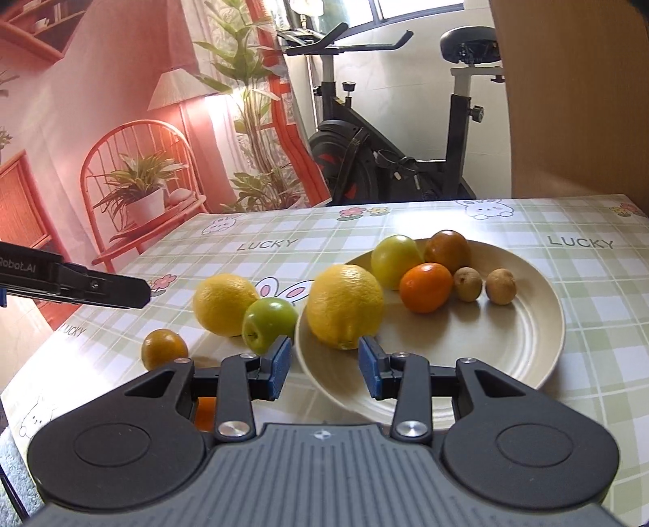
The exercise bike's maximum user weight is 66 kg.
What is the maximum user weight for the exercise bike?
66 kg.

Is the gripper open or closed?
Open.

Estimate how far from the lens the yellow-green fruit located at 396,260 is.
around 9.3 inches

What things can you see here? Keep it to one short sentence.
I can see various fruits, a plate, a checked tablecloth, an exercise bike and a black gripper.

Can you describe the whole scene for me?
A table with a checked, bunny-patterned cloth holds a pale plate with several fruits on it, and more fruit lies beside the plate. A black gripper reaches in from the bottom of the view. Behind the table are an exercise bike by a window and a printed picture of a room with a red chair and plants.

